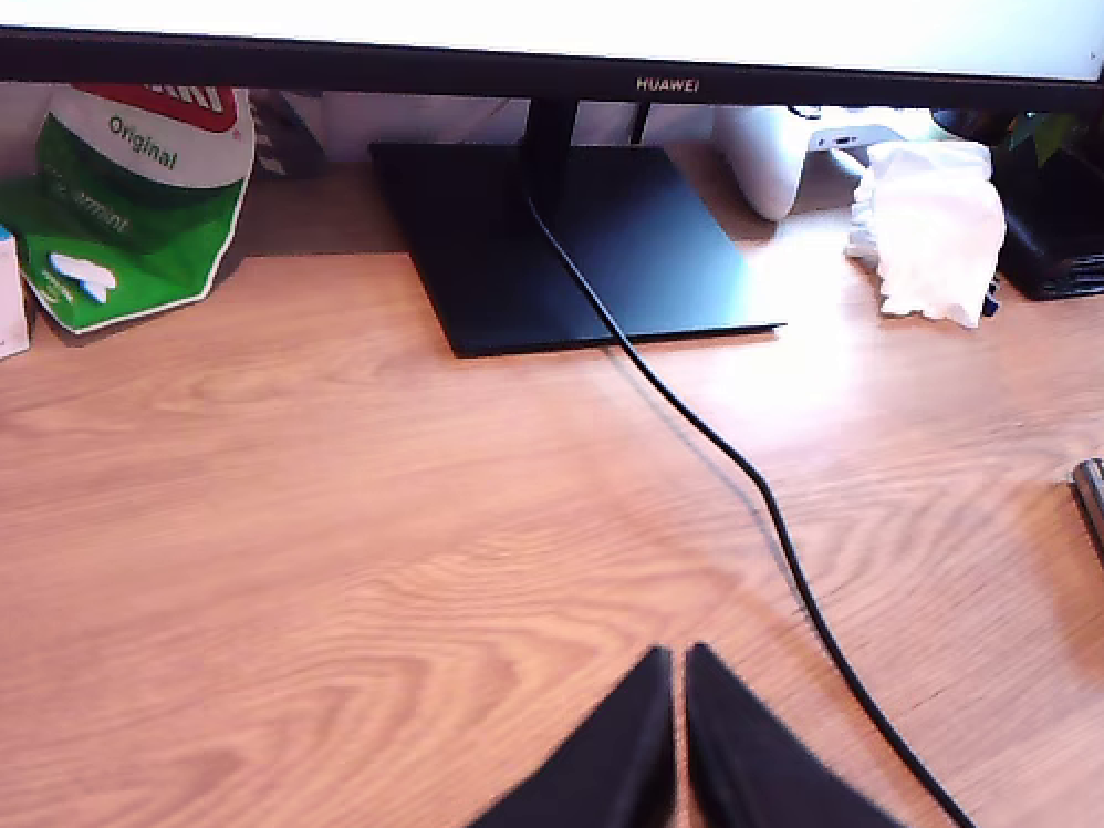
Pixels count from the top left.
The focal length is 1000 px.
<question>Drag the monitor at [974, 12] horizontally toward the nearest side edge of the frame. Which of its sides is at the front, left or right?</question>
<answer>right</answer>
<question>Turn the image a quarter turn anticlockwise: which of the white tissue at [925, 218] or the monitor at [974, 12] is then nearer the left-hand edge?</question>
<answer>the monitor</answer>
